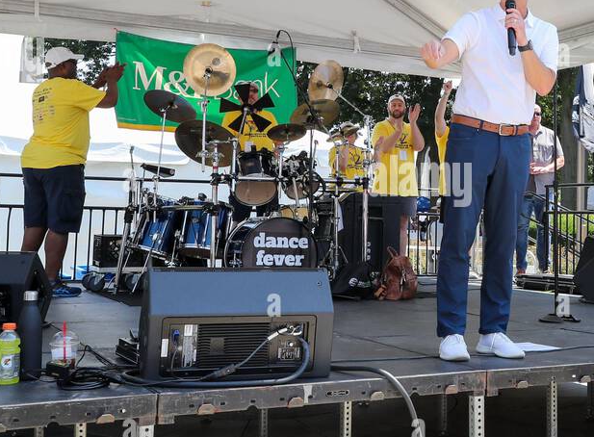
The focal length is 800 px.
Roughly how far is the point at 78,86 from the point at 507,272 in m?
3.66

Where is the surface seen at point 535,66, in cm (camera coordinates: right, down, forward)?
(91, -58, 294)

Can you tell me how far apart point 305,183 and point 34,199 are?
197 centimetres

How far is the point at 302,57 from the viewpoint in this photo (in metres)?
7.78

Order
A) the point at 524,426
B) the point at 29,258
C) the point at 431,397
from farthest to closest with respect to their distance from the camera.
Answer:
the point at 431,397 → the point at 524,426 → the point at 29,258

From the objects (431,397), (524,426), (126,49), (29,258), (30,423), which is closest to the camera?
(30,423)

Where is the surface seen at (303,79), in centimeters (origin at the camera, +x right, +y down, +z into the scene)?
(17, -276, 1603)

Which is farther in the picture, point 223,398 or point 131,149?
point 131,149

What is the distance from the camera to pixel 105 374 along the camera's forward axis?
2.61m

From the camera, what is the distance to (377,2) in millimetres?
7171

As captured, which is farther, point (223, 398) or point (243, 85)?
point (243, 85)

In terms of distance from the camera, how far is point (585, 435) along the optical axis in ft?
15.5

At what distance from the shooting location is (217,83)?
23.5 ft

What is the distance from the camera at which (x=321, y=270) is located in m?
2.77

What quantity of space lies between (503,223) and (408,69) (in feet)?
16.3

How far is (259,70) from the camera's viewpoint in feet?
25.1

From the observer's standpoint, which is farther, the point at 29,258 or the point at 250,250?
the point at 250,250

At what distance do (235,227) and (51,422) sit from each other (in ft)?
12.3

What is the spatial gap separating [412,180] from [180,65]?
2.39m

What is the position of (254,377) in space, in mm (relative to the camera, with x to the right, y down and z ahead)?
(-130, 512, 2603)

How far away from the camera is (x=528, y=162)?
313cm

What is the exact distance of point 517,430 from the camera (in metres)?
4.89

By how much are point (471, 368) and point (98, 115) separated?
331 inches
